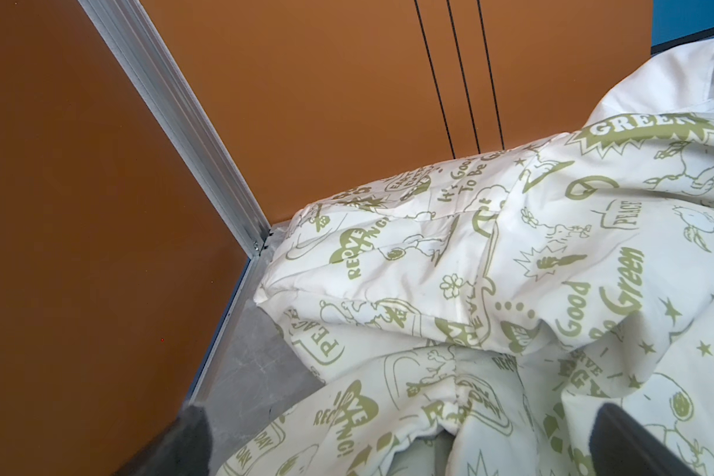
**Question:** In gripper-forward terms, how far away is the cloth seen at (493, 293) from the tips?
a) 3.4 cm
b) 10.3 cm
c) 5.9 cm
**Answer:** b

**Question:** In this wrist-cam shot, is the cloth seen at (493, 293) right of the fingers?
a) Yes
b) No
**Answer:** a

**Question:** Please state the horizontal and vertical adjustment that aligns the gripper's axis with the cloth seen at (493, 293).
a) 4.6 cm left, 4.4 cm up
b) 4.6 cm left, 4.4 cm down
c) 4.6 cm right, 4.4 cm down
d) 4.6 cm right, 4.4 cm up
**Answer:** c

